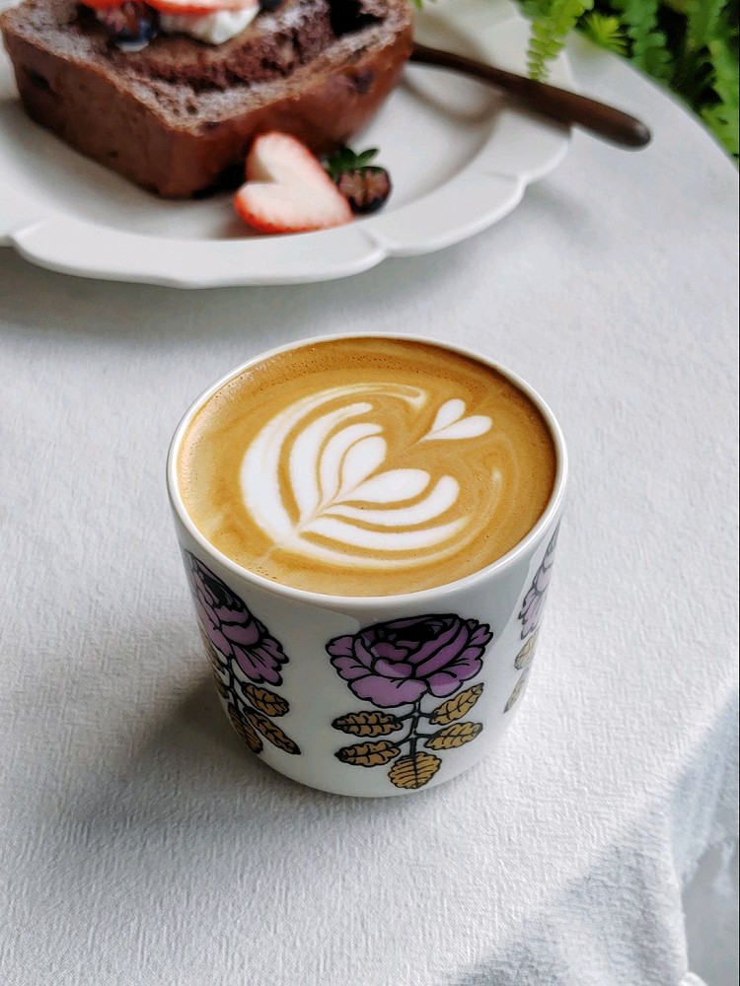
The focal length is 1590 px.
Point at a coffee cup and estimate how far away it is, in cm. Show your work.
Position in the image: (368, 555)
Opposite edges: (364, 338), (372, 796)
Size in the image = sqrt((372 - 364)^2 + (796 - 338)^2) = 458 px
Actual size: about 8.4 cm
Distance = focal length * actual size / size in the image = 1590 * 8.4 / 458 = 29.2 cm
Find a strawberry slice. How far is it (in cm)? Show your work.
Position in the image: (288, 188)
Opposite edges: (248, 158), (342, 225)
Size in the image = sqrt((342 - 248)^2 + (225 - 158)^2) = 115 px
Actual size: about 3.6 cm
Distance = focal length * actual size / size in the image = 1590 * 3.6 / 115 = 49.8 cm
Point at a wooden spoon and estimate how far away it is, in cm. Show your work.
Position in the image: (545, 98)
Opposite edges: (414, 46), (649, 139)
Size in the image = sqrt((649 - 414)^2 + (139 - 46)^2) = 253 px
Actual size: about 8.2 cm
Distance = focal length * actual size / size in the image = 1590 * 8.2 / 253 = 51.5 cm
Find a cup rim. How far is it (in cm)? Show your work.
Position in the image: (368, 598)
Opposite edges: (167, 489), (566, 477)
Size in the image = sqrt((566 - 167)^2 + (489 - 477)^2) = 399 px
Actual size: about 6.9 cm
Distance = focal length * actual size / size in the image = 1590 * 6.9 / 399 = 27.5 cm
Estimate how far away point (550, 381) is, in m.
0.428
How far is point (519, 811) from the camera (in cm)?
31.0
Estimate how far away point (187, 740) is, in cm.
32.2
